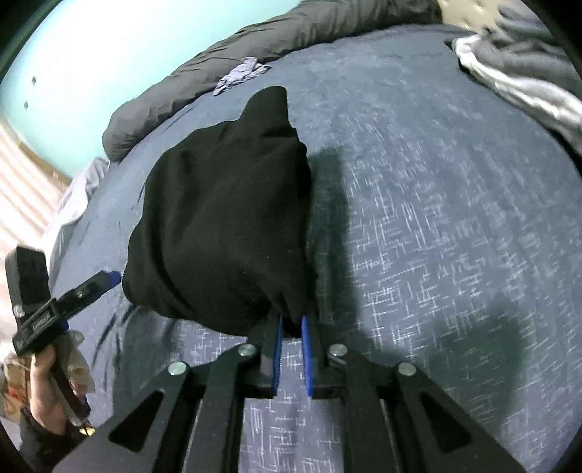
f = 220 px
[request] How far from the spot at (178,78) is the spot at (122,243)? Measure in inches.
[reply] 31.7 inches
[request] How far from the spot at (192,244) is the spot at (413,118)? Measure in inches.
[reply] 11.3 inches
[request] How far from the spot at (115,249) is the spot at (426,261)? Measure in inches.
[reply] 21.2 inches
[request] How far away from the viewer does the spot at (178,78) sit? Measure in inches.
[reply] 26.4 inches
[request] From where this photo was taken, how far away is the spot at (400,264)? Measure in inches.
[reply] 5.9 inches
